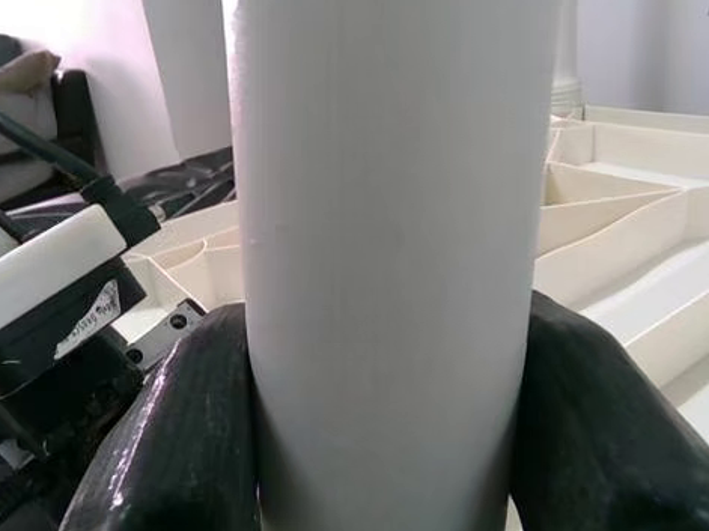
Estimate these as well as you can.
Query: i need the depth for the tube located at <392, 288>
Result: 6.1 centimetres
Query: Pick the nearer of the spot at <514, 415> and the spot at <616, 211>.
Result: the spot at <514, 415>
Query: Is it the spot at <116, 235> or the spot at <405, 421> that's closer to the camera?
Result: the spot at <405, 421>
Query: Is the spot at <390, 306> at less than 5 centimetres from the camera?
Result: no
Query: Along the viewing direction, how far away is the spot at <279, 196>?
Result: 6.3 centimetres
Query: Find the distance between the spot at <539, 343> and the camera.
Result: 7.2 centimetres
Query: Could you tell me how far apart the tube located at <392, 288> and the spot at <514, 415> really are?
Result: 2.5 centimetres
